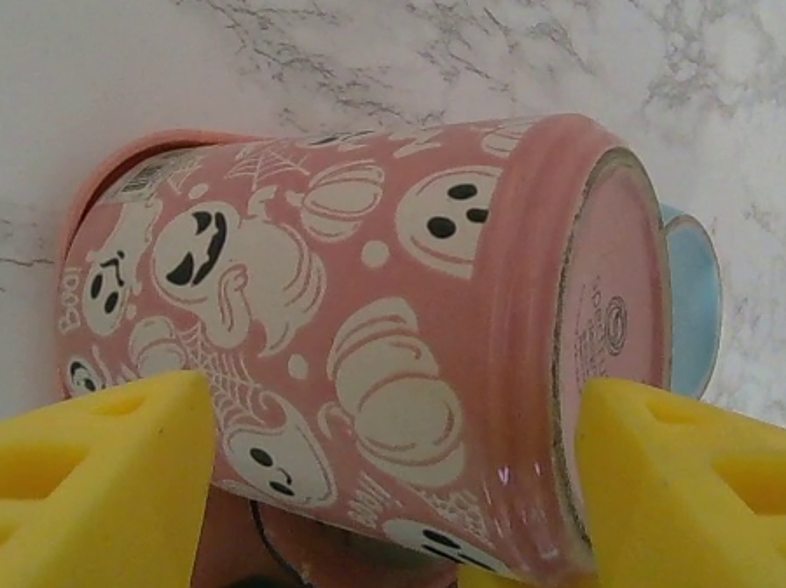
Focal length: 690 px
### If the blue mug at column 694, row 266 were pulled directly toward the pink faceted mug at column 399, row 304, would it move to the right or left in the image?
left

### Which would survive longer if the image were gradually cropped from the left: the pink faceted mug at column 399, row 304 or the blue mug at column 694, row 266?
the blue mug

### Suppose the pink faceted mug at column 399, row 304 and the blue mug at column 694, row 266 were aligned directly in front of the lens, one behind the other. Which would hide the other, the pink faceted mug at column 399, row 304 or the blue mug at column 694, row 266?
the pink faceted mug

